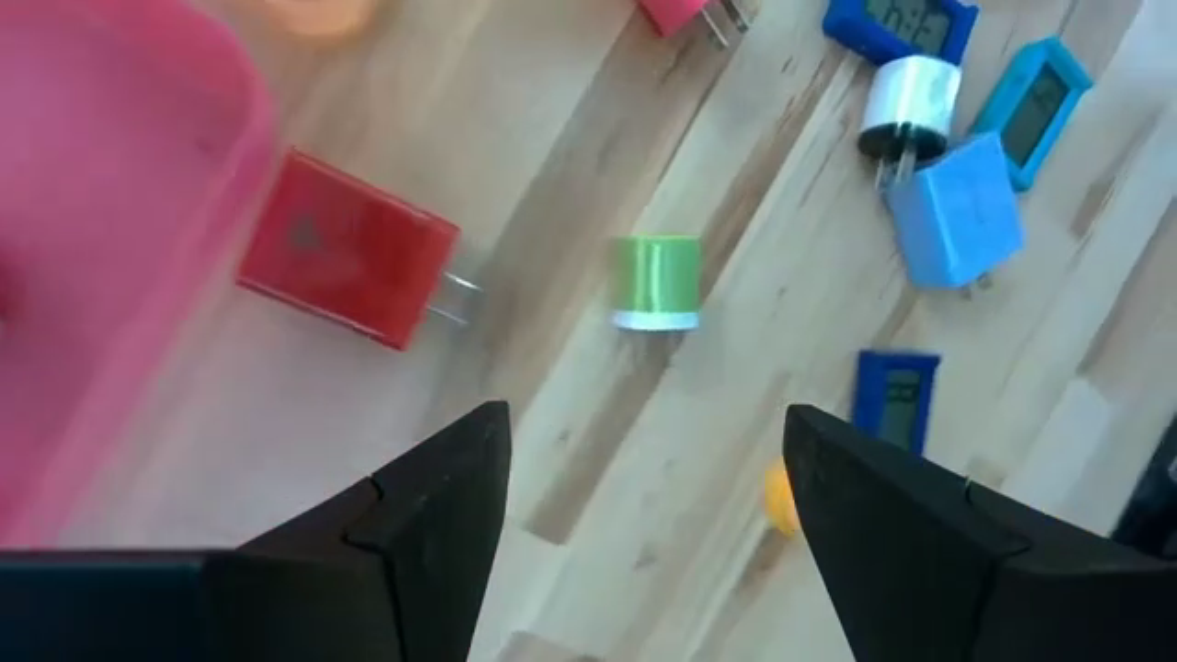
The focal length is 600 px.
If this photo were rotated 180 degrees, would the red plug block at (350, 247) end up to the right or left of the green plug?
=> right
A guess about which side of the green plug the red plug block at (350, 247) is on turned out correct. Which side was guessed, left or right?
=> left
